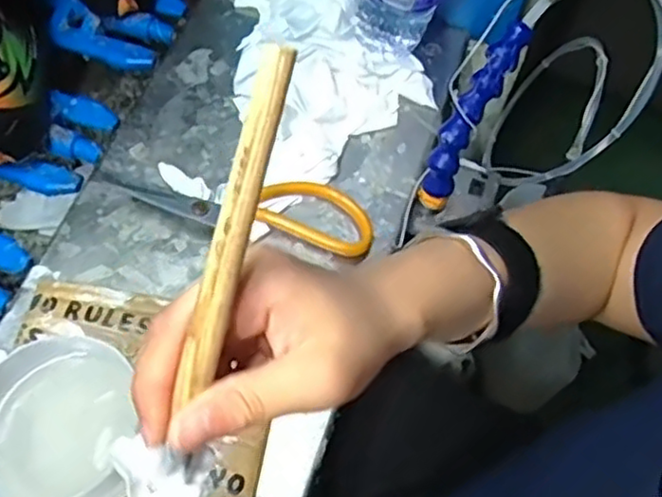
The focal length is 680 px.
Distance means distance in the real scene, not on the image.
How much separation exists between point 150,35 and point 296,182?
23.4 centimetres

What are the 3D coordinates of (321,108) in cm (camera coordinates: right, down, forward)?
(-0.8, -11.4, 55.6)

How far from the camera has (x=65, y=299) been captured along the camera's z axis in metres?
0.482

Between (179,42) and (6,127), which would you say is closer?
(6,127)

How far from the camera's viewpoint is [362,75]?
566 millimetres

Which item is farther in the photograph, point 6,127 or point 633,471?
point 6,127

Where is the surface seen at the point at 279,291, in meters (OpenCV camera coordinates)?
(-0.018, 0.015, 0.236)

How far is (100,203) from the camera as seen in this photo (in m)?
0.523

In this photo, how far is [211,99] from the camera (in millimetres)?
575

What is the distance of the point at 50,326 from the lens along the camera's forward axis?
1.538 ft

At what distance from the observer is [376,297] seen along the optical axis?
27.0 centimetres

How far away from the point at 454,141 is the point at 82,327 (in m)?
0.290

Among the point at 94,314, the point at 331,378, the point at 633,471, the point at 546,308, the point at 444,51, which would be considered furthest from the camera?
the point at 444,51

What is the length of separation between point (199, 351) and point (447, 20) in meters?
0.491

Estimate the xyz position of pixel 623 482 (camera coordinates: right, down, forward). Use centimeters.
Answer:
(11.5, 9.2, 26.4)

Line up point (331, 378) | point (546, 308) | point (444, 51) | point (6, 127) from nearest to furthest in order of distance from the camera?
point (331, 378) < point (546, 308) < point (6, 127) < point (444, 51)

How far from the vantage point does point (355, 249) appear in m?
0.514

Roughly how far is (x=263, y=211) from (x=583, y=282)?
0.808 feet

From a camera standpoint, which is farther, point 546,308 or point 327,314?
point 546,308

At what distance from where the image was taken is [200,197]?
0.513 metres

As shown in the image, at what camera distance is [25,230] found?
2.123ft

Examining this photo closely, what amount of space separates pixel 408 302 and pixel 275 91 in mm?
116

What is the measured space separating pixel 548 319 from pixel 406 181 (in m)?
0.221
